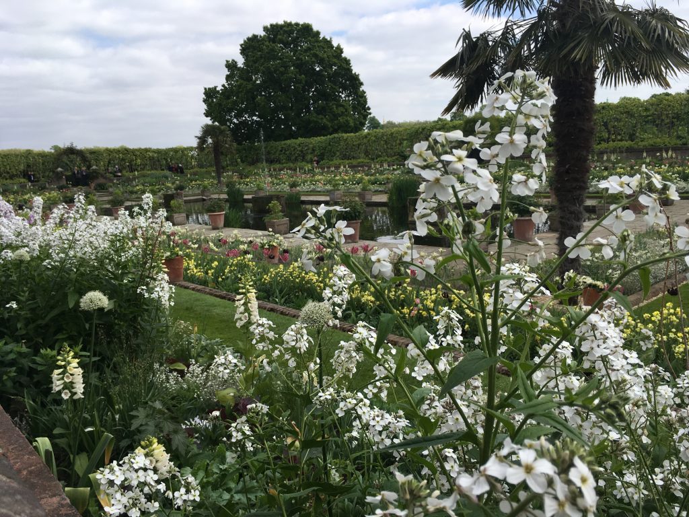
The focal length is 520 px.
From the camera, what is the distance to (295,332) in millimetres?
2164

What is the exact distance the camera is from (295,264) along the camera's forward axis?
6719 millimetres

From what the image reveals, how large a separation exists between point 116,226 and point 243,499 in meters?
2.80

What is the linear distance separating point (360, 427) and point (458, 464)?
1.24ft

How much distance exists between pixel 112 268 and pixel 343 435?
2561mm

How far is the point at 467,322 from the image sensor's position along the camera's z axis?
4.81 meters

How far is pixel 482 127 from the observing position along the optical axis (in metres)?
1.35

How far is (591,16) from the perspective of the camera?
5.62 m

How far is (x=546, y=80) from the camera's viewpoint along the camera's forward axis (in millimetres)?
1355

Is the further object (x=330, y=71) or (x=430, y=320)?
(x=330, y=71)

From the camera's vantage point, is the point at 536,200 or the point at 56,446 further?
the point at 536,200

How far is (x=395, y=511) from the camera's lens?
830 mm

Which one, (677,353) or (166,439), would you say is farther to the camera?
(677,353)

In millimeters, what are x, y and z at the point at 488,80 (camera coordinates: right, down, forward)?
(1901, -2355, 6938)

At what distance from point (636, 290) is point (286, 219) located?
837 centimetres

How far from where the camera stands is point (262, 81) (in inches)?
1617

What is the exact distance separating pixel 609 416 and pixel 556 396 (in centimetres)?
69

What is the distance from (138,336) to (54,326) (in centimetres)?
55

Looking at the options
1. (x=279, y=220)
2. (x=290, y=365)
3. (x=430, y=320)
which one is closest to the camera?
(x=290, y=365)

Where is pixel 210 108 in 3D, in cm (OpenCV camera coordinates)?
(-1097, -1229, 4284)

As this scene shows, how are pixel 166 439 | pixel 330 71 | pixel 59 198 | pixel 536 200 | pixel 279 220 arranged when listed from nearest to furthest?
pixel 166 439 < pixel 536 200 < pixel 279 220 < pixel 59 198 < pixel 330 71

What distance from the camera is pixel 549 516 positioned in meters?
0.70

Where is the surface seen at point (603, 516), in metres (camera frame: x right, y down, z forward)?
(0.78, 0.78, 1.58)
